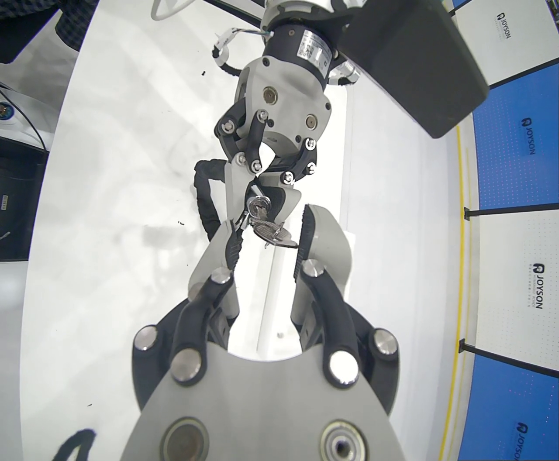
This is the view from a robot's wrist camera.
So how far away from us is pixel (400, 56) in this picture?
Looks like 7.2 centimetres.
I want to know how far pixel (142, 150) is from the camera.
Maybe 35.7 centimetres.
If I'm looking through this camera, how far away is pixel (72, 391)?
About 29.2 centimetres from the camera.
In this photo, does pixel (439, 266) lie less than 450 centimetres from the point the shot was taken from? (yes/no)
Yes
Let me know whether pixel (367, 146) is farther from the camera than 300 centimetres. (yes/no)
No
